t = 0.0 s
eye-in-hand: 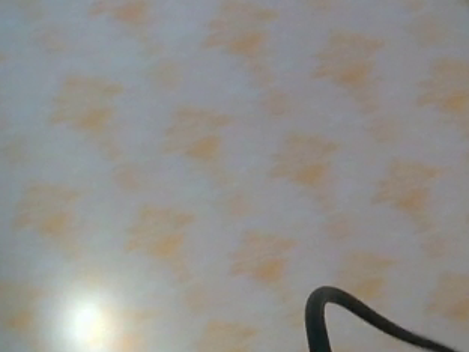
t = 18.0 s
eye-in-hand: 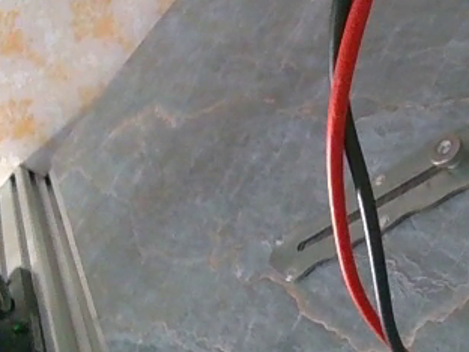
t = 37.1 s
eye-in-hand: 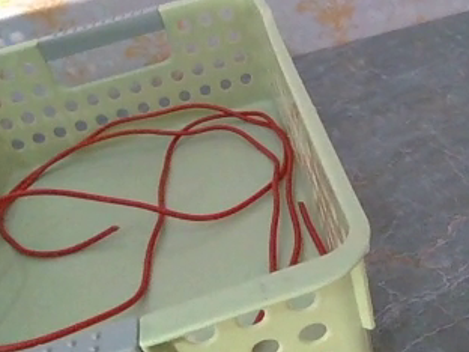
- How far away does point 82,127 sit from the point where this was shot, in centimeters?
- I'd say 42.7 cm.
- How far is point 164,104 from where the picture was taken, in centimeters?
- It's 42.2 cm away.
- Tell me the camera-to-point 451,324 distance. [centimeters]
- I'd estimate 22.3 cm.
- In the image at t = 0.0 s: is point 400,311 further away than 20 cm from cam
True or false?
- true
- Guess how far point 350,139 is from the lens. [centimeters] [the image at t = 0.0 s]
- 50.6 cm, roughly.
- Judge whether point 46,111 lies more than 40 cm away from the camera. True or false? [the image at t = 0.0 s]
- true
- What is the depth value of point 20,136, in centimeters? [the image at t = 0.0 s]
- It's 52.0 cm away.
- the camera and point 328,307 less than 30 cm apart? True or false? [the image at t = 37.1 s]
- true
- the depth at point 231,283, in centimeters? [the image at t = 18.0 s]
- Roughly 30.8 cm from the viewpoint.
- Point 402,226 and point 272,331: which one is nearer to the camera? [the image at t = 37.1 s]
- Point 272,331, by the look of it.
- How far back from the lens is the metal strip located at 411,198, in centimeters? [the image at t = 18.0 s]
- It's roughly 24.1 cm from the lens.
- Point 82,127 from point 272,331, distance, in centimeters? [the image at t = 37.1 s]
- 29.8 cm
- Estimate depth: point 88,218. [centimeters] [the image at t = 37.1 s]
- That's 36.1 cm.
